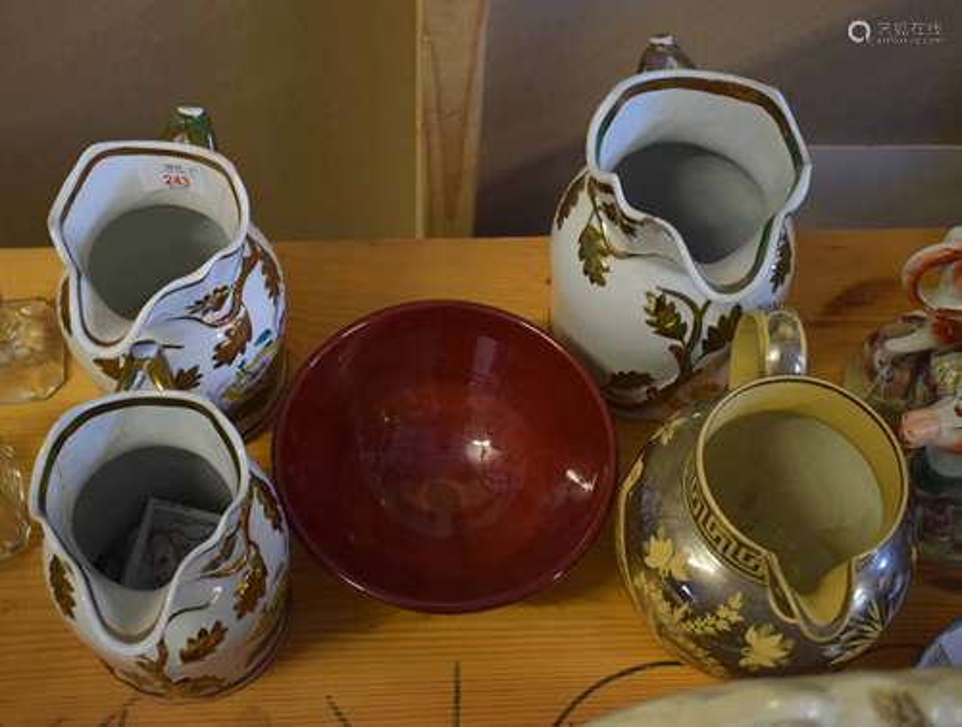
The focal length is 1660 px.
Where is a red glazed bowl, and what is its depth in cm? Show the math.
Position in the image: (443, 456)
Edges: (278, 433), (612, 479)
Size in the image = √((612 − 278)² + (479 − 433)²) = 337 px
True size ≈ 17.8 cm
Depth = focal length × true size ÷ size in the image = 1660 × 17.8 ÷ 337 = 87.7 cm
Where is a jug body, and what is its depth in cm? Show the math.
Position in the image: (766, 527)
Edges: (720, 674), (782, 312)
Size in the image = √((782 − 720)² + (674 − 312)²) = 367 px
True size ≈ 16.9 cm
Depth = focal length × true size ÷ size in the image = 1660 × 16.9 ÷ 367 = 76.4 cm
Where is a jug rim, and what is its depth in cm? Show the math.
Position in the image: (81, 560)
Edges: (104, 641), (152, 391)
Size in the image = √((152 − 104)² + (641 − 391)²) = 255 px
True size ≈ 11.0 cm
Depth = focal length × true size ÷ size in the image = 1660 × 11.0 ÷ 255 = 71.6 cm
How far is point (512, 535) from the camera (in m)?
0.857
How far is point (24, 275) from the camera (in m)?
0.928
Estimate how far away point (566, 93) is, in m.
1.115
